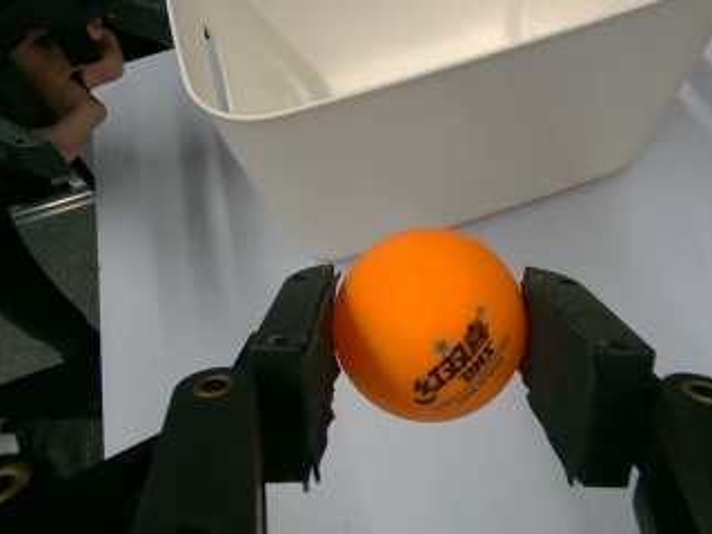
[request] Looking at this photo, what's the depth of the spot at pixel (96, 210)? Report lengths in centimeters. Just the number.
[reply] 38.6
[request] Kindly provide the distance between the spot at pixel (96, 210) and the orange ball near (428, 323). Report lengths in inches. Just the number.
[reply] 14.8
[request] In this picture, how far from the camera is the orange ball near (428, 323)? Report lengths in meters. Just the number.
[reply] 0.083
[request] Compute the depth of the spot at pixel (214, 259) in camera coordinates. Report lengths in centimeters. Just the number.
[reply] 34.7
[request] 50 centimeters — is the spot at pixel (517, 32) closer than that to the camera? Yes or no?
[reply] Yes
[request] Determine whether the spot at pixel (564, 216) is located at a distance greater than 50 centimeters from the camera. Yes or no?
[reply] No
